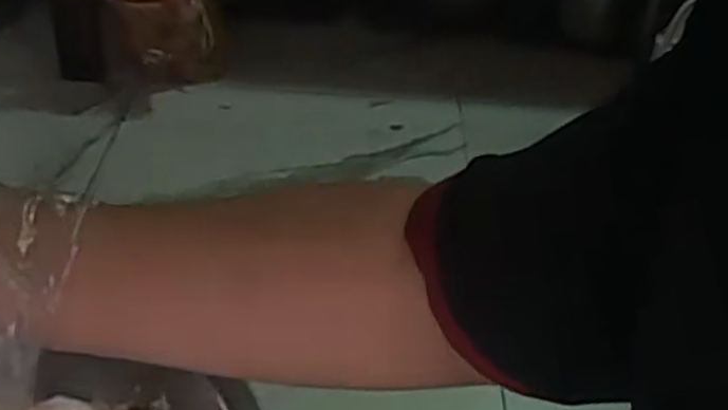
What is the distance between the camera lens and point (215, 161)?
4.531ft

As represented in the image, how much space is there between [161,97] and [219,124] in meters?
0.116

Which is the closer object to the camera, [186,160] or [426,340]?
[426,340]

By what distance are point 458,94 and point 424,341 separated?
1.351 meters

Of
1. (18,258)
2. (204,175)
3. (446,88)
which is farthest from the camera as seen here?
(446,88)

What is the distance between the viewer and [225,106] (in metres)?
1.486

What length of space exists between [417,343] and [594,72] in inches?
58.00

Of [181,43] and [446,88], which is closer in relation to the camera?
[181,43]

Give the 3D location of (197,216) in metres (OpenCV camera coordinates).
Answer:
(-0.077, 0.005, 0.397)

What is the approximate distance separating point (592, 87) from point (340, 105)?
59.8cm

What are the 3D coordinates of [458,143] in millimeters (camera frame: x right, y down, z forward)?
(167, -110, 1444)

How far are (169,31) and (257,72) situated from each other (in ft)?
0.618

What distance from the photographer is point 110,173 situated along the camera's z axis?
133.8 centimetres

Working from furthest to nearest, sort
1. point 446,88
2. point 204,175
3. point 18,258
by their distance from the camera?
point 446,88 > point 204,175 > point 18,258

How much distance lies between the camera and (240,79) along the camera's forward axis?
155.3 cm

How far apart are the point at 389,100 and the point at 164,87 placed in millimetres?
405

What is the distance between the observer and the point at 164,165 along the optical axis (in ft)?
4.454

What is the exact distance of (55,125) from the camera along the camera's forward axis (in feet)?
4.524

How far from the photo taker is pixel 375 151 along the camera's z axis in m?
1.428

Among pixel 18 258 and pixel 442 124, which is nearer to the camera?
pixel 18 258

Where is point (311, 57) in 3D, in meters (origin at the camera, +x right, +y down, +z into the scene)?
(-0.102, -0.290, 1.619)

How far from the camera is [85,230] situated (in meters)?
0.384

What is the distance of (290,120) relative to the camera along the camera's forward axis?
4.854 ft
